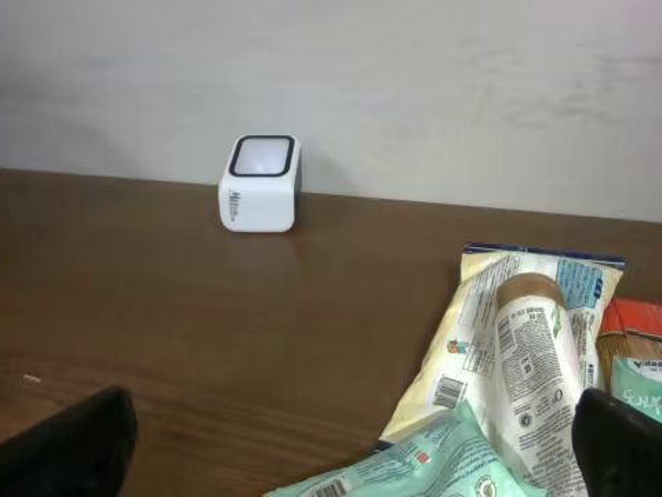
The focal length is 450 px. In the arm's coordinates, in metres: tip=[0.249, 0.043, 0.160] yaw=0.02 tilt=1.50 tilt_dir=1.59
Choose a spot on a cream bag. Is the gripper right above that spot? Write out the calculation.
Cream bag: pixel (494, 344)
Going straight down, the gripper lands: below the picture
Offset right in the picture ≈ 0.092 m
Offset up in the picture ≈ 0.165 m
Picture right, in the arm's axes = (cos(yaw), sin(yaw)) = (cos(0.02), sin(0.02)) = (1.000, 0.020)
Picture up, in the arm's axes = (-sin(yaw), cos(yaw)) = (-0.020, 1.000)
Move = offset right · picture right + offset up · picture up = 0.092 · (1.000, 0.020) + 0.165 · (-0.020, 1.000) = (0.089, 0.167) m
Target = tip + move = (0.249, 0.043) + (0.089, 0.167) = (0.338, 0.210) m
Distance to move = √(0.089² + 0.167²) = 0.189 m
Lined up (within 0.02 m)? 0.189 ≥ 0.02, so no
